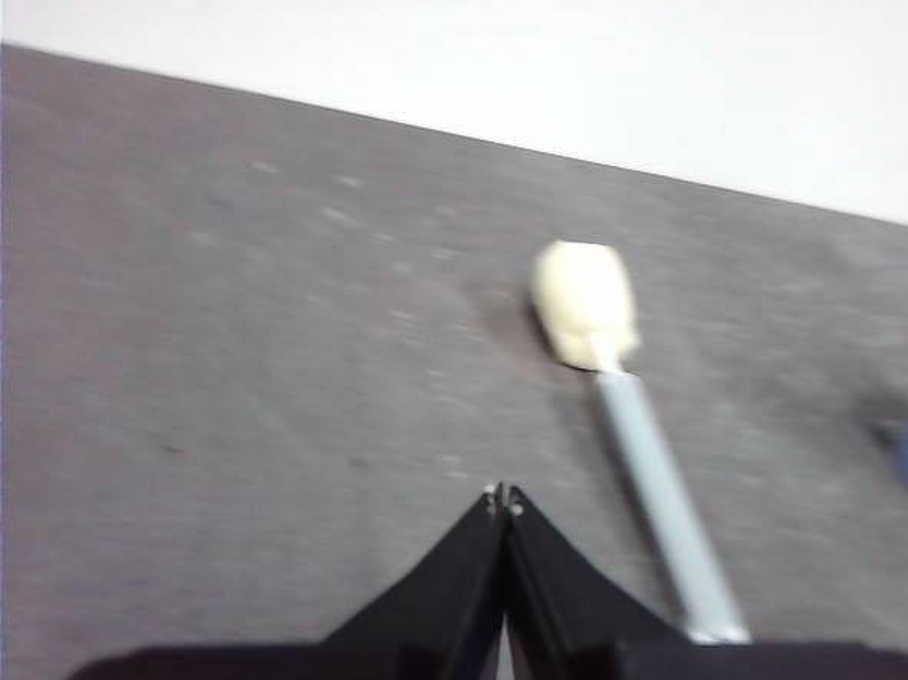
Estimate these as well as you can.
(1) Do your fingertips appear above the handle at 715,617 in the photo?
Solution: Yes.
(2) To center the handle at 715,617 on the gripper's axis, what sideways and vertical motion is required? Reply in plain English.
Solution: In the gripper frame, pointing the fingers straight at the handle at 715,617 calls for a shift of 8.2 cm right and 11.3 cm down.
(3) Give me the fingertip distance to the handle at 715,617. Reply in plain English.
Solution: The separation between the fingertips and the handle at 715,617 measures 17.4 cm.
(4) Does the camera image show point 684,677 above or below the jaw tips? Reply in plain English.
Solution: In the camera image, point 684,677 is below the jaw tips.
